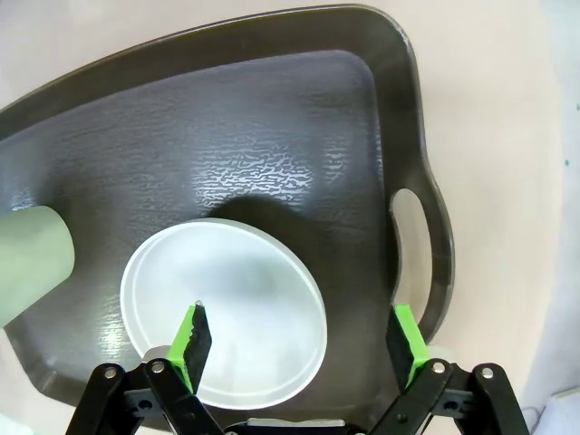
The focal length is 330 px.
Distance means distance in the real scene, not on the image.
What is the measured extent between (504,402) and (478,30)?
0.661 feet

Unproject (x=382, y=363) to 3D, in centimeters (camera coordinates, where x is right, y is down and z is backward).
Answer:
(6.4, 10.1, -21.9)

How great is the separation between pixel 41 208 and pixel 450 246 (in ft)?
0.933

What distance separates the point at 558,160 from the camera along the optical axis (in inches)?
6.77

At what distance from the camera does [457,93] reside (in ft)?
0.562

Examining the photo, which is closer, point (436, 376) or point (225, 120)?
point (436, 376)

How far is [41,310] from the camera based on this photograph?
0.243 m

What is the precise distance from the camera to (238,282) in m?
0.169

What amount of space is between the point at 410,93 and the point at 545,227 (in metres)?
0.139

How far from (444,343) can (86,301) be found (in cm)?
28.4

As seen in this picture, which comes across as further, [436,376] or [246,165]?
[246,165]

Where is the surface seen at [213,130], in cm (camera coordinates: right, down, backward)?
(-4.9, -5.6, -19.0)

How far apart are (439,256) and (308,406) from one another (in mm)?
161

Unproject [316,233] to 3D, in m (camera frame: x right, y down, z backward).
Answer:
(0.013, 0.006, -0.199)

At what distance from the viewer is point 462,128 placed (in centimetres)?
17.6

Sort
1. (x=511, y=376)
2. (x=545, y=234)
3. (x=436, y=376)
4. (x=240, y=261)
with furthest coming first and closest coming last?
1. (x=511, y=376)
2. (x=545, y=234)
3. (x=240, y=261)
4. (x=436, y=376)

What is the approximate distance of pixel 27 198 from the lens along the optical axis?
0.215 m

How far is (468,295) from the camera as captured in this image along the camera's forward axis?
20.2 centimetres

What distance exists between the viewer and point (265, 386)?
175mm

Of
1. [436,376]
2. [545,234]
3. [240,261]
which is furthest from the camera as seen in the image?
[545,234]

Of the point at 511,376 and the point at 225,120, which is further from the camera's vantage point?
the point at 511,376

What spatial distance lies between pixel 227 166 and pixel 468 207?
153 mm

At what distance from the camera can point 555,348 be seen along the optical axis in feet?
0.679
